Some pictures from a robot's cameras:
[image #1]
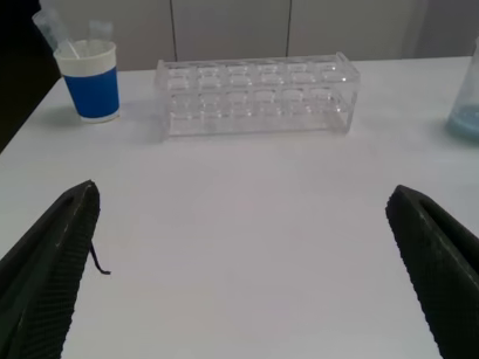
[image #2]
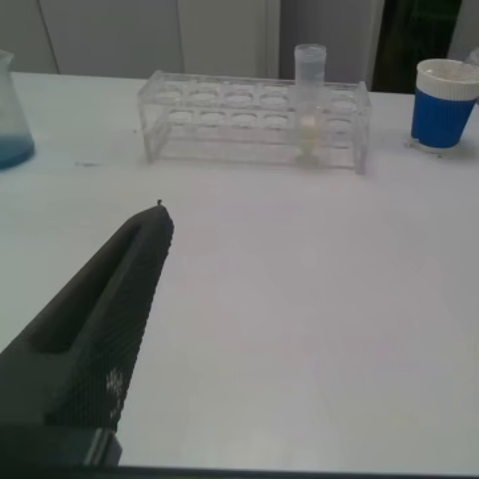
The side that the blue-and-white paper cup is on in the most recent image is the right.
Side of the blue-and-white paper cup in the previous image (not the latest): left.
